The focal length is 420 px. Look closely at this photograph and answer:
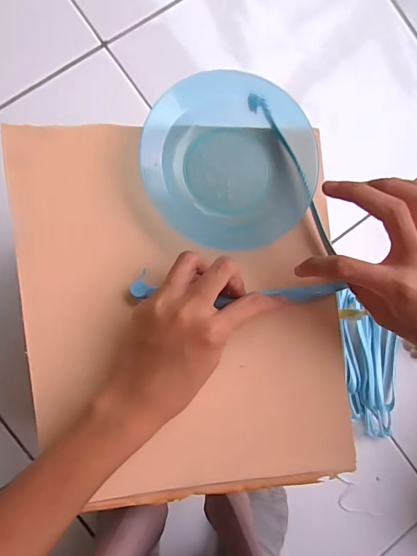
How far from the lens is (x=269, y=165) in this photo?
1.114 ft

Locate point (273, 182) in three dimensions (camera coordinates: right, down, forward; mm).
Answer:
(52, -74, 336)

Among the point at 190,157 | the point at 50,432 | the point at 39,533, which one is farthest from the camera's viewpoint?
the point at 190,157

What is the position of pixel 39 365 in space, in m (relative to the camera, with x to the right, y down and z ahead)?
(-0.124, 0.065, 0.307)

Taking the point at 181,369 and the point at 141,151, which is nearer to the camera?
the point at 181,369

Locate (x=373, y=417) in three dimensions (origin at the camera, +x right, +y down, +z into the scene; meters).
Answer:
(0.229, 0.193, 0.547)

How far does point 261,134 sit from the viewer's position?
13.46 inches

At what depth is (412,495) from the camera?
21.19 inches

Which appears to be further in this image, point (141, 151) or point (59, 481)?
point (141, 151)

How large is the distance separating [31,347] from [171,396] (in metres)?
0.115

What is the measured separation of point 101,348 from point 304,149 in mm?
216

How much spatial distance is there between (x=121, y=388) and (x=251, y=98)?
0.242m

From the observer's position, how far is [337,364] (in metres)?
0.321

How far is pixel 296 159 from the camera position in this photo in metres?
0.330

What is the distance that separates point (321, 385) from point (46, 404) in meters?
0.210

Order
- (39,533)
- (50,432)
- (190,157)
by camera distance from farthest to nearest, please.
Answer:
(190,157) → (50,432) → (39,533)

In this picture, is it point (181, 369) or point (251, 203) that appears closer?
point (181, 369)

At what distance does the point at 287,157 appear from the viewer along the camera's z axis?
1.103 ft

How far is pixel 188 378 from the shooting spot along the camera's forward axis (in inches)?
10.64

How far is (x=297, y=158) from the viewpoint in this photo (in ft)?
1.077

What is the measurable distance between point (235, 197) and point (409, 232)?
134 mm

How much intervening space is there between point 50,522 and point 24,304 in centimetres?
14.9

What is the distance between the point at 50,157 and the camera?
32.6 cm
